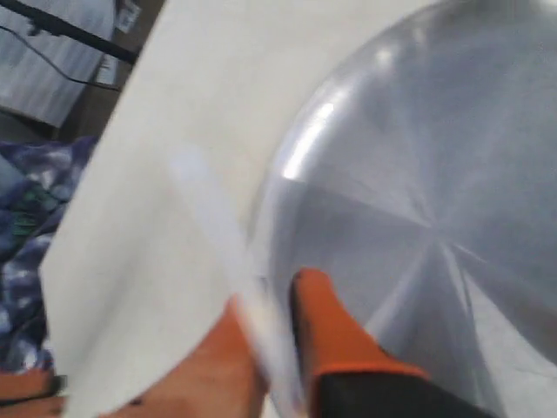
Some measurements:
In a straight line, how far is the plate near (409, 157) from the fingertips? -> 14.8 cm
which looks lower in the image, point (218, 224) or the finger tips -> the finger tips
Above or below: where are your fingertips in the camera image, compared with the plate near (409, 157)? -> below
